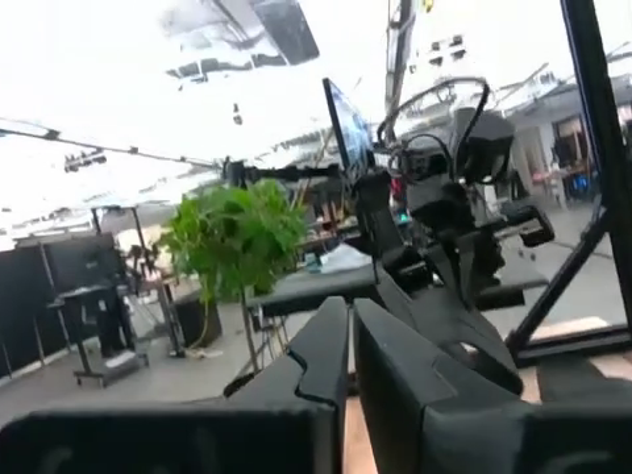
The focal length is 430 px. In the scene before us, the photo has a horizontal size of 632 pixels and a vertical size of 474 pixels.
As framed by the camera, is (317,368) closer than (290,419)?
No

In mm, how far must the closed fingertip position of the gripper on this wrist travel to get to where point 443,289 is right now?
327

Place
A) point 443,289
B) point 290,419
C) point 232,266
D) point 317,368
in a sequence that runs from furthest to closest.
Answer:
point 232,266, point 443,289, point 317,368, point 290,419

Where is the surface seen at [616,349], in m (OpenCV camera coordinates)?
(0.468, 0.175, 0.662)

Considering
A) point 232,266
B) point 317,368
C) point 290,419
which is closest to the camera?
point 290,419

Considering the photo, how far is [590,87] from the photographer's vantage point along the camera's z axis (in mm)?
656

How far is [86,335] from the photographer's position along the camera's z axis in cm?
400.8

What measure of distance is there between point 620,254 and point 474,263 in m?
0.403

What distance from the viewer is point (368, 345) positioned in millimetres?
84

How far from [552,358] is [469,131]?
0.454 metres

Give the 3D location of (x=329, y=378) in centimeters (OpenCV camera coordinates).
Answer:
(0.2, 2.1, 6.5)

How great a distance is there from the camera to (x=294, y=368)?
6.8 cm

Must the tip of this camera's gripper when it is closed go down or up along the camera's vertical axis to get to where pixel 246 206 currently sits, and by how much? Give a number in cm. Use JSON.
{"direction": "up", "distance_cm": 6.4}

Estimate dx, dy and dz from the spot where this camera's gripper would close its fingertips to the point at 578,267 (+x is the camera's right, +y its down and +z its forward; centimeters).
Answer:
(40.8, 2.9, 56.7)

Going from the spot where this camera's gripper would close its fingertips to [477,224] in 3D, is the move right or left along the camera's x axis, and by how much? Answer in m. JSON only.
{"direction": "right", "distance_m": 0.157}

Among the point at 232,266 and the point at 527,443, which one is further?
the point at 232,266

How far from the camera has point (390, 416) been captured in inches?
2.81

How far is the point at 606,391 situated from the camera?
480 millimetres

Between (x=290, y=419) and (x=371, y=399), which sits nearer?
(x=290, y=419)

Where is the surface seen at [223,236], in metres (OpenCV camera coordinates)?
(-0.130, -0.001, 0.597)

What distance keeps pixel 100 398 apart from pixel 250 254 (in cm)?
321.0

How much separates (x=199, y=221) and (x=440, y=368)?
56.8cm

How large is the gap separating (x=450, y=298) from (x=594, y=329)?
0.475 meters

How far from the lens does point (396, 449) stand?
69 mm

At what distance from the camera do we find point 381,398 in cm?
7.6

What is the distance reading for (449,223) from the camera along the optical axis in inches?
17.50
